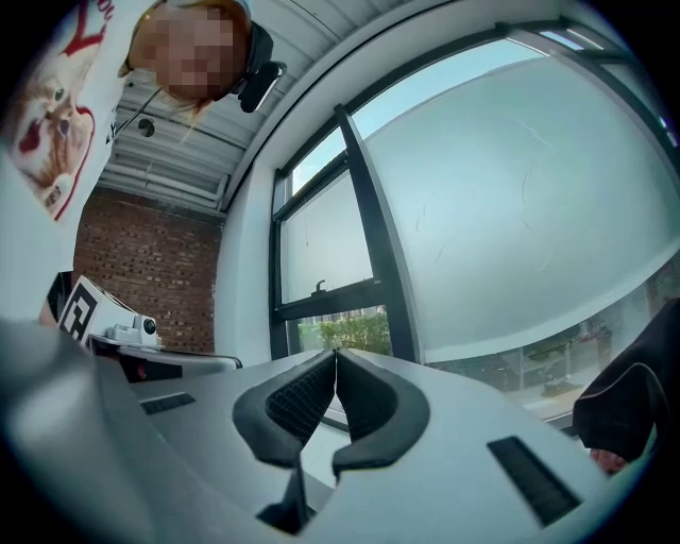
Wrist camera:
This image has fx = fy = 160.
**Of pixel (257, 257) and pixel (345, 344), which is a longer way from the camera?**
pixel (257, 257)

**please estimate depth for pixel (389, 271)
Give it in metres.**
0.571

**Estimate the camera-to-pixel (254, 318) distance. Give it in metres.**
1.008

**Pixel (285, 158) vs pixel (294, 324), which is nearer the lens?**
pixel (294, 324)

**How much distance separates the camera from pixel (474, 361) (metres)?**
0.398

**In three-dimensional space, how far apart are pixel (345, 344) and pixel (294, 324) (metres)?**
0.482

